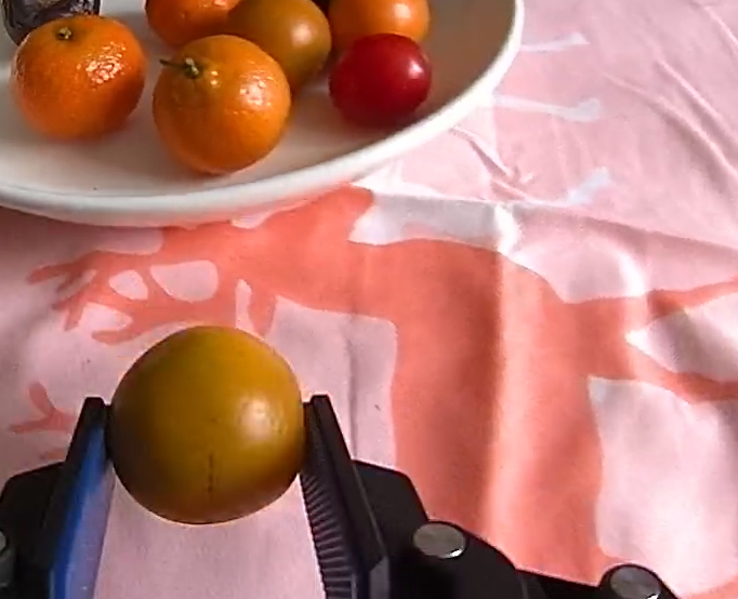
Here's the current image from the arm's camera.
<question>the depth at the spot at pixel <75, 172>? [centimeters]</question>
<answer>19.5 cm</answer>
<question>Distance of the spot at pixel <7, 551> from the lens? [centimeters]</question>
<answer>6.9 cm</answer>
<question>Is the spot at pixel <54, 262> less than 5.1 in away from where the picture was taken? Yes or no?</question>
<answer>no</answer>
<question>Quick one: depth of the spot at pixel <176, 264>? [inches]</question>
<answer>7.4 in</answer>
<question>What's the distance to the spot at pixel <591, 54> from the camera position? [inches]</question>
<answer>10.3 in</answer>
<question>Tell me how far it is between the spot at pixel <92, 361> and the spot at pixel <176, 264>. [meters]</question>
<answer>0.039 m</answer>
